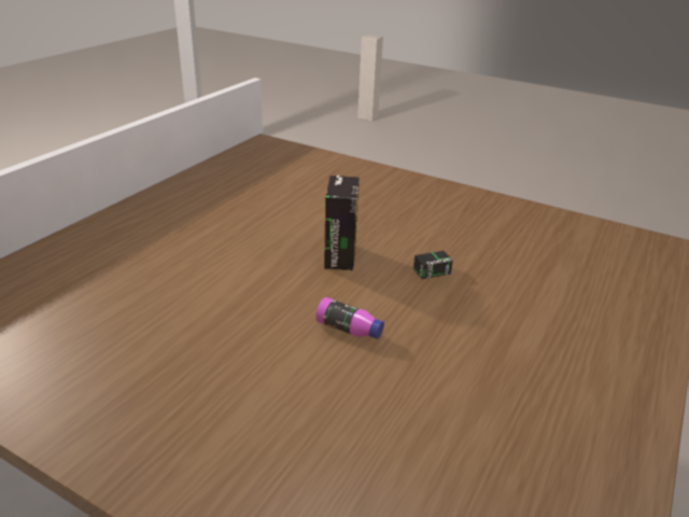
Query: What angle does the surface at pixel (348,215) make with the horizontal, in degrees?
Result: 90 degrees.
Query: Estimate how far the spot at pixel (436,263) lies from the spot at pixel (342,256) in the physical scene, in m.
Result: 0.175 m.
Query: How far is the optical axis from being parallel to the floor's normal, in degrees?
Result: 58 degrees.
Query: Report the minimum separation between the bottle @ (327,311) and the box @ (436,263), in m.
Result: 0.183 m.
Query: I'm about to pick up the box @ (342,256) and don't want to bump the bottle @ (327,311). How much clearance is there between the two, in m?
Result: 0.140 m.
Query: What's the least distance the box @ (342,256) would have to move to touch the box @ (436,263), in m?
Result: 0.113 m.
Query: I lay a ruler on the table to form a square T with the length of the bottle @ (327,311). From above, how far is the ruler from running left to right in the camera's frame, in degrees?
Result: 63 degrees.
